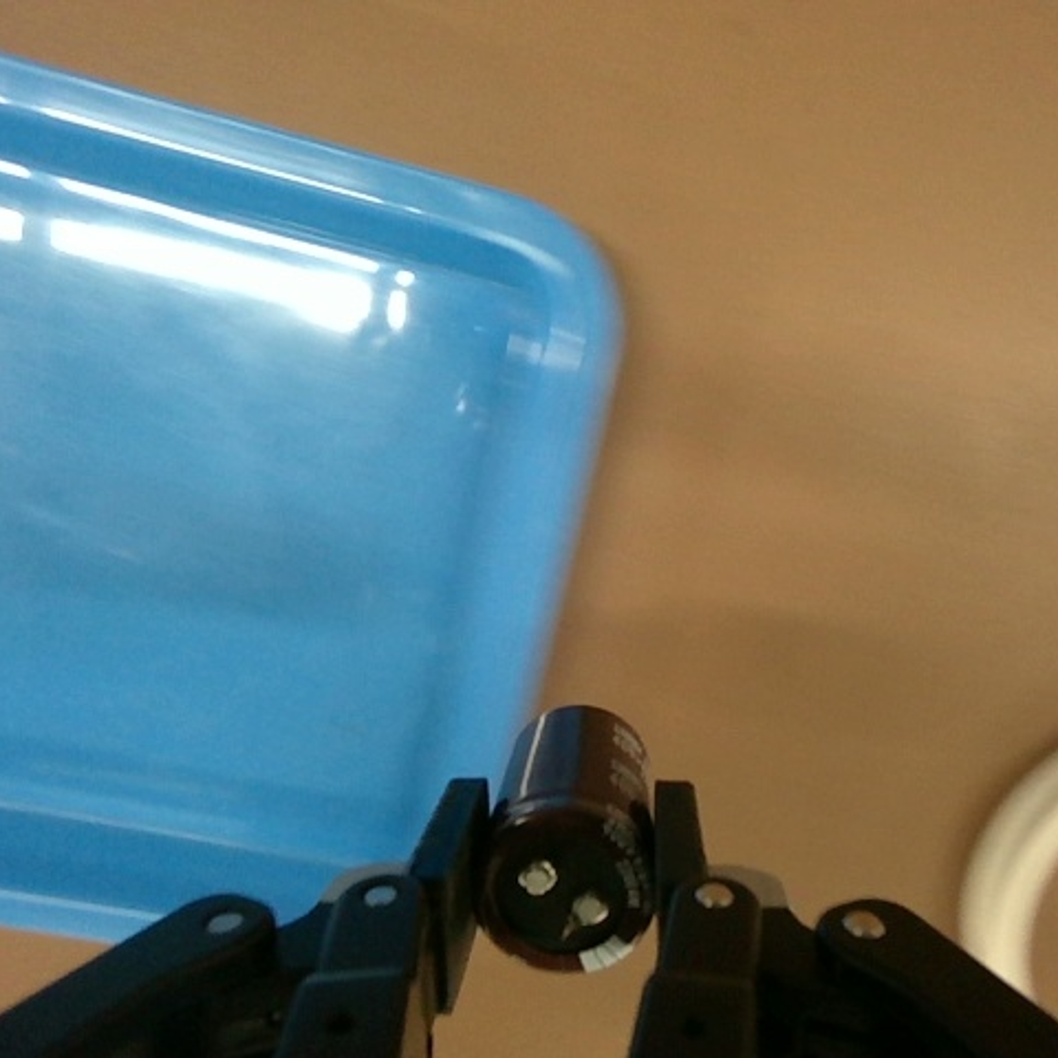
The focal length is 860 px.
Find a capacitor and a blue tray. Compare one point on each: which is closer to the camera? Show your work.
Capacitor: pixel (567, 876), depth ≈ 13.7 cm
Blue tray: pixel (258, 391), depth ≈ 27.6 cm
Depths: 13.7 < 27.6
Closer to the camera: capacitor
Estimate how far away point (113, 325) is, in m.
0.267
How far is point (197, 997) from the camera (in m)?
0.099
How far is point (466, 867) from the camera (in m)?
0.137
